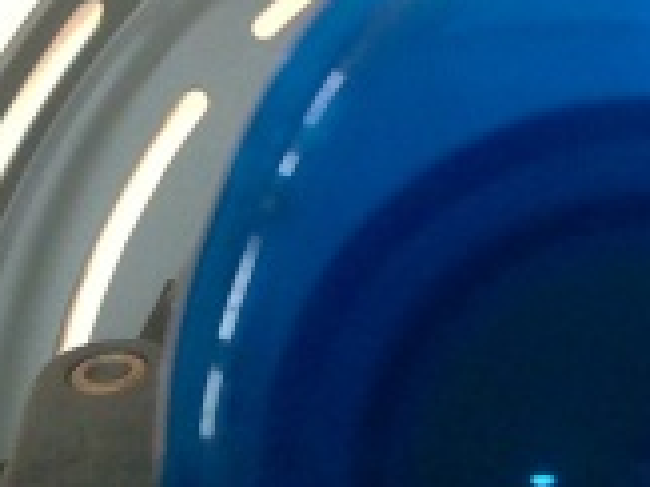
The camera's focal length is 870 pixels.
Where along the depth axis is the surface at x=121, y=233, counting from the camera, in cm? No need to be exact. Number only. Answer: 24
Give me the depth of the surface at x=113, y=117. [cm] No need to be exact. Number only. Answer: 24
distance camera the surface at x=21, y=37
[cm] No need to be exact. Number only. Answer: 20
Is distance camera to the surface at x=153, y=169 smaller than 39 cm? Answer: yes
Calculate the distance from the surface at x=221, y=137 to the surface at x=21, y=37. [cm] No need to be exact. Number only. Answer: 6
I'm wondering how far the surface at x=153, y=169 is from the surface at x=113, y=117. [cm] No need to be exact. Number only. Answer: 2
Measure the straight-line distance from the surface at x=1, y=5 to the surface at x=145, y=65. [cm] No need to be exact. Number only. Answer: 5
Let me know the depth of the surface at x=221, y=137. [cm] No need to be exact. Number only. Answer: 24
